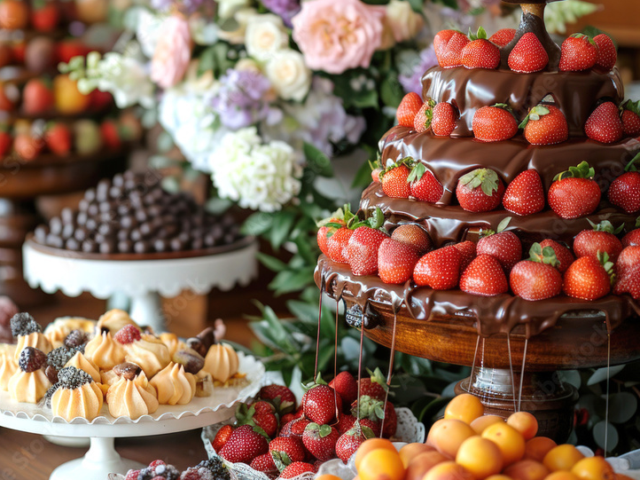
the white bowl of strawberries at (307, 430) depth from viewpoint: 4 ft.
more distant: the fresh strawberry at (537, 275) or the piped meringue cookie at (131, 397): The piped meringue cookie.
